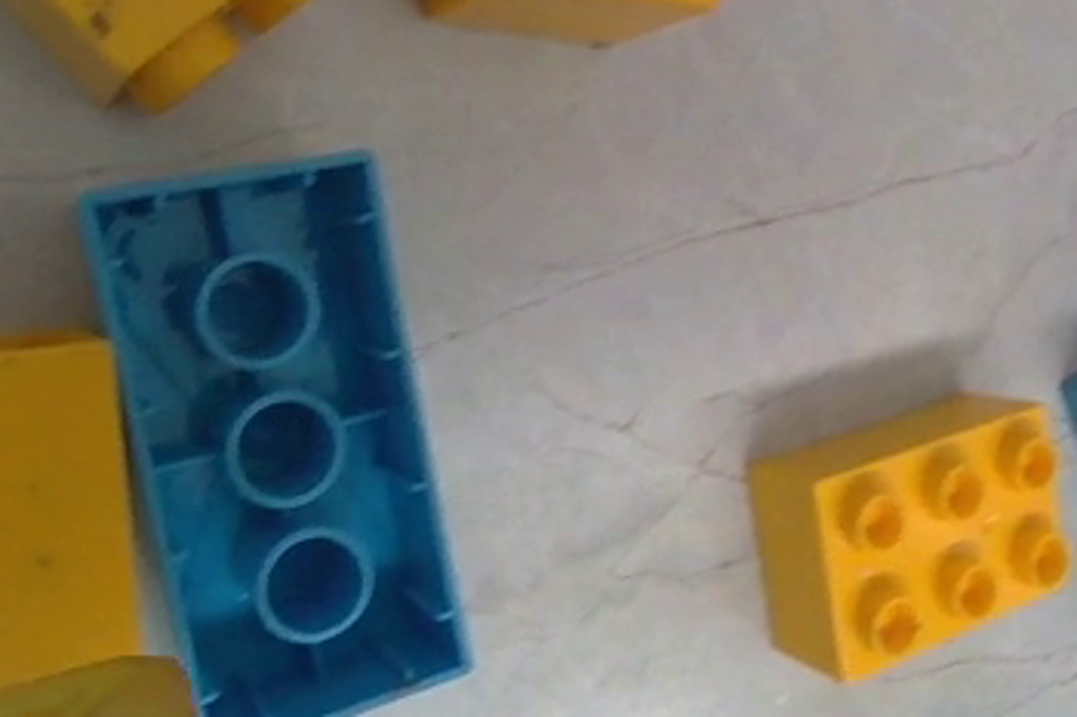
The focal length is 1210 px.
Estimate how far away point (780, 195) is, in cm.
19.5
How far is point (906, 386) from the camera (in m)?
0.209
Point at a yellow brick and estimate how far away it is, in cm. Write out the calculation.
Pixel: (915, 530)
Opposite edges: (765, 585), (1057, 490)
Apparent size = √((1057 − 765)² + (585 − 490)²) = 307 px
Actual size ≈ 5.1 cm
Depth = focal length × actual size / apparent size = 1210 × 5.1 / 307 = 20.1 cm
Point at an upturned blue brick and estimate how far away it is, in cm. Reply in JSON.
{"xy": [278, 447], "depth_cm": 14.1}
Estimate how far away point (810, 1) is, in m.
0.199
